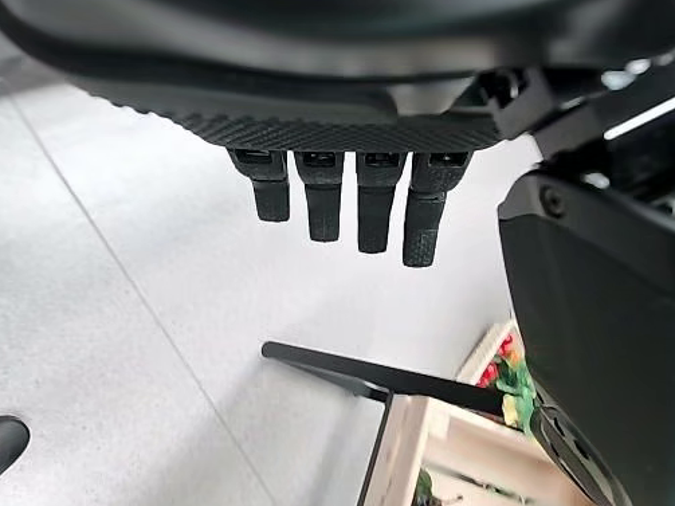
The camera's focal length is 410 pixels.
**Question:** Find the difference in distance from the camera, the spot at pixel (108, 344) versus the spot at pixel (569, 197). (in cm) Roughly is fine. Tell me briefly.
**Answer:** Looks like 54 cm.

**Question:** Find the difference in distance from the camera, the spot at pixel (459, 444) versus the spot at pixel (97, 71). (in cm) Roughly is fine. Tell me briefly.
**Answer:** Looks like 44 cm.

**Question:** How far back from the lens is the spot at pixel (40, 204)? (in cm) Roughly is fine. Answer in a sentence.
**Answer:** The camera is 56 cm from the spot at pixel (40, 204).

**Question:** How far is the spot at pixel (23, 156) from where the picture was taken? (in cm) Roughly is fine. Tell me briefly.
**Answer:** Depth: 55 cm.

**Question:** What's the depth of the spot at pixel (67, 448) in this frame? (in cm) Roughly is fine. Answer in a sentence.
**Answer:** The spot at pixel (67, 448) sits about 56 cm away.

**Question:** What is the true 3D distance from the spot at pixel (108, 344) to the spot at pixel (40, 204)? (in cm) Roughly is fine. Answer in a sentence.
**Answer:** It comes to 21 cm.

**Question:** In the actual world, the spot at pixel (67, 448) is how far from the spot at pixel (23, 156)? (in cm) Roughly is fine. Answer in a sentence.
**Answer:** It's about 40 cm.

